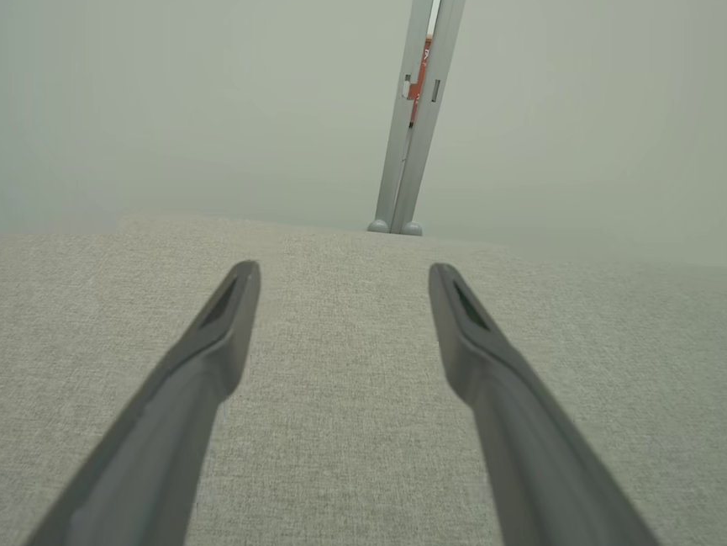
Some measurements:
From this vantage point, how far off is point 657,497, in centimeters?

23.0 centimeters.

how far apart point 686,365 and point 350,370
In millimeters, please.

261 millimeters.

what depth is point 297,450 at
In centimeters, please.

21.9 centimeters.

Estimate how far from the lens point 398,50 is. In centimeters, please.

64.3 centimeters.

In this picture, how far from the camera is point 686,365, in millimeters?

328 millimeters.

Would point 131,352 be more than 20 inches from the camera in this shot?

No.

